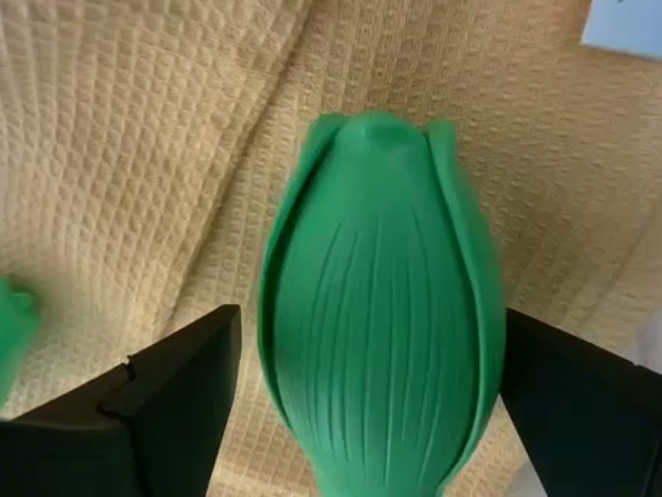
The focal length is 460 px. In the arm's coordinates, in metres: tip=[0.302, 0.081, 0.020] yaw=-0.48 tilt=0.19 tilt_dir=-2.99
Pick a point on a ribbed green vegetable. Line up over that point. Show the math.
Ribbed green vegetable: at (377, 297)
Where the gripper would land: (366, 325)
Offset right in the image ≈ 0.002 m
Offset up in the image ≈ 0.022 m
Image right, in the arm's axes = (cos(yaw), sin(yaw)) = (cos(-0.48), sin(-0.48)) = (0.887, -0.462)
Image up, in the arm's axes = (-sin(yaw), cos(yaw)) = (0.462, 0.887)
Move = offset right × image right + offset up × image up = 0.002 × (0.887, -0.462) + 0.022 × (0.462, 0.887) = (0.012, 0.019) m
Goal = tip + move = (0.302, 0.081) + (0.012, 0.019) = (0.314, 0.100) m
Distance to move = √(0.012² + 0.019²) = 0.022 m
Lined up to begin with (within 0.02 m)? 0.022 ≥ 0.02, so no
